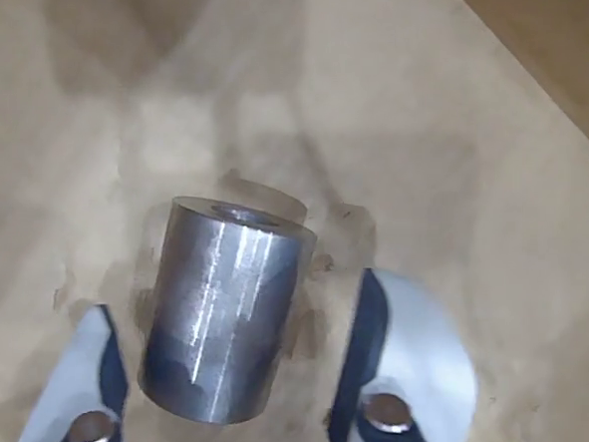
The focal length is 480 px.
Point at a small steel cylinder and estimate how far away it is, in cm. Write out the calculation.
Position in the image: (226, 306)
Edges: (154, 284), (289, 319)
Size in the image = sqrt((289 - 154)**2 + (319 - 284)**2) = 139 px
Physical size ~ 3.1 cm
Distance = focal length * physical size / size in the image = 480 * 3.1 / 139 = 10.7 cm
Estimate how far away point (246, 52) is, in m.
0.126
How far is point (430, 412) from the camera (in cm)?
8.9
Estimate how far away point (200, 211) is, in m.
0.107
